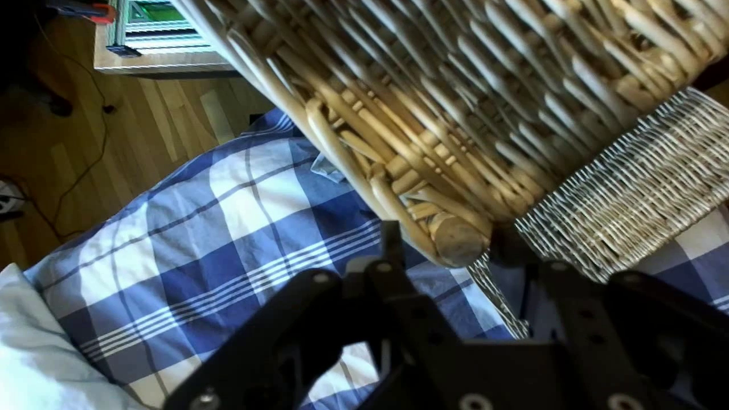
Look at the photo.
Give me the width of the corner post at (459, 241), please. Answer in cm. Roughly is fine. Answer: 2
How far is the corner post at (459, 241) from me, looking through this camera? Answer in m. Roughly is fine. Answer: 0.17
